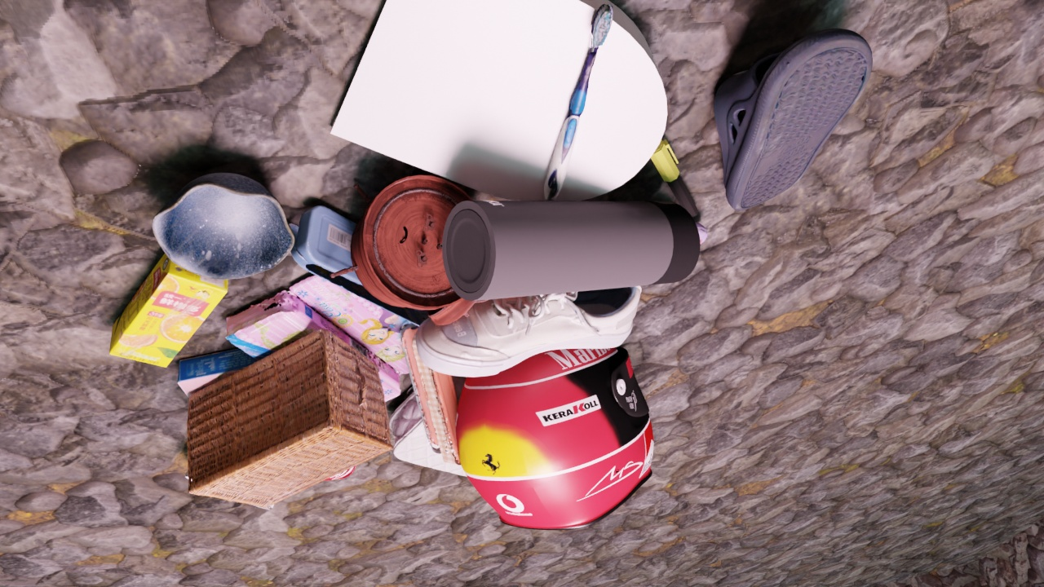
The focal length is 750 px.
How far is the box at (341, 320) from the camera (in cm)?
84.2
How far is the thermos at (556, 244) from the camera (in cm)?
68.0
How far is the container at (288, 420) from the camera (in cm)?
80.1
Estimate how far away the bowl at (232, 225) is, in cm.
64.3
